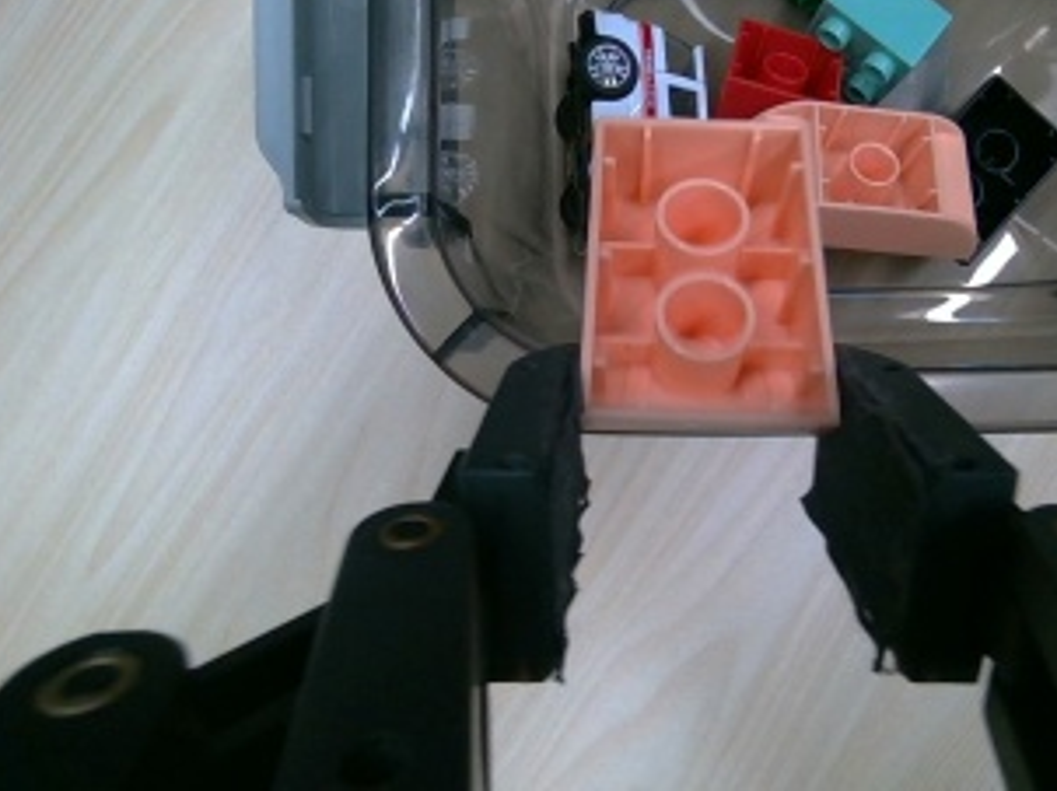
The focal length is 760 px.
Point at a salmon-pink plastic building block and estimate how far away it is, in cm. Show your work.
Position in the image: (705, 344)
Endpoints: (589, 276), (820, 276)
Span in pixels = 820 - 589 = 231 px
Physical span ~ 3.2 cm
Depth = focal length * physical span / span in pixels = 760 * 3.2 / 231 = 10.5 cm
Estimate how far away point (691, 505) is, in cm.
24.6
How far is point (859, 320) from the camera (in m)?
0.245
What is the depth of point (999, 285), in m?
0.247
